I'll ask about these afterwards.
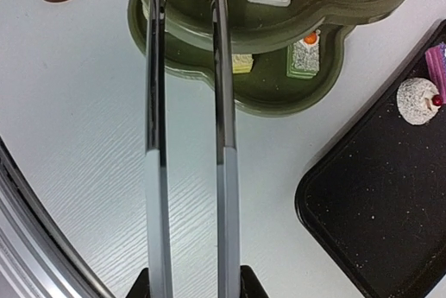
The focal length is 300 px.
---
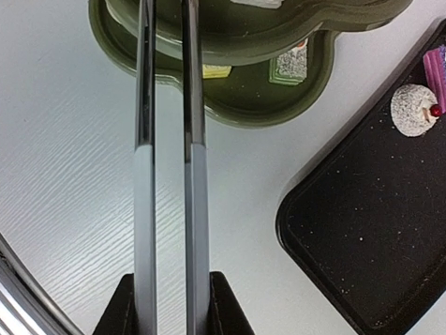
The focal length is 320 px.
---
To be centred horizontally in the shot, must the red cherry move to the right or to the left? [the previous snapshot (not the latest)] Left
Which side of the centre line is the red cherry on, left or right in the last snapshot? Right
